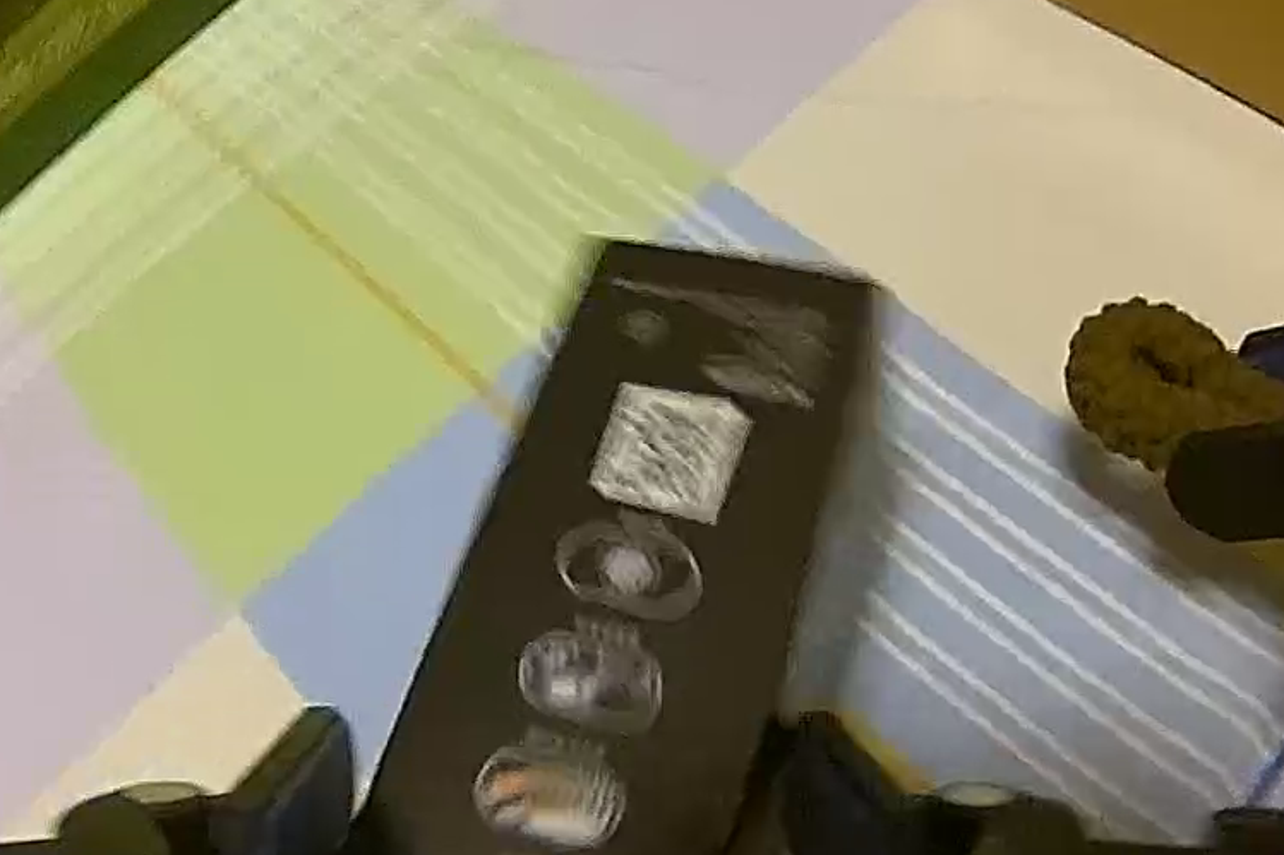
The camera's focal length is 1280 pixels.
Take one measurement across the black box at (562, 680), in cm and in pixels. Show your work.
Actual size ≈ 4.0 cm
Opposite edges: (432, 638), (767, 746)
Size in pixels = √((767 − 432)² + (746 − 638)²) = 352 px
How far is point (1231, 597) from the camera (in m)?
0.22
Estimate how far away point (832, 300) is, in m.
0.16
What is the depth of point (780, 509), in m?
0.15
